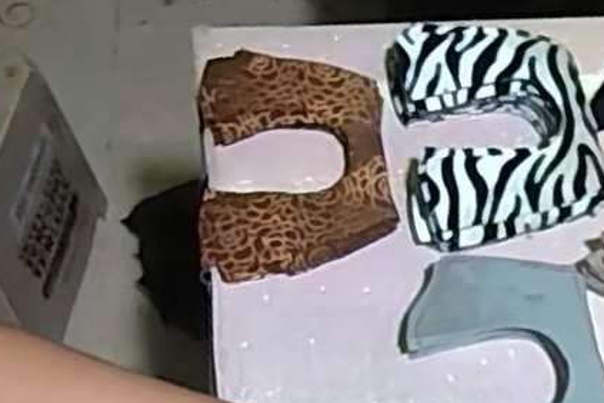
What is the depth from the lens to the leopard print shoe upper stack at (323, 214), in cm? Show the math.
Edges: (248, 51), (248, 282)
True size parallel to the image plane ≈ 16.5 cm
Size in pixels = 282 − 51 = 231 px
Focal length ≈ 930 px
Depth = focal length × true size ÷ size in pixels = 930 × 16.5 ÷ 231 = 66.4 cm
